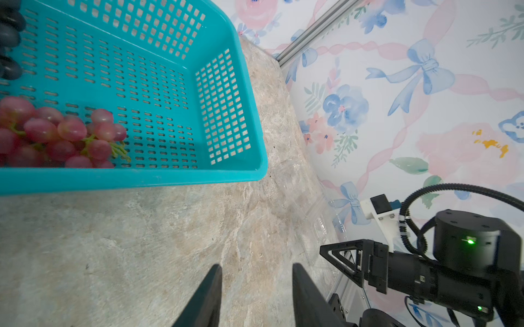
the teal basket near (142, 181) left/right of gripper ... Left.
Own-frame vertical end effector shift toward the teal basket near (142, 181) ... Up.
end effector to the teal basket near (142, 181) axial ... 53 millimeters.
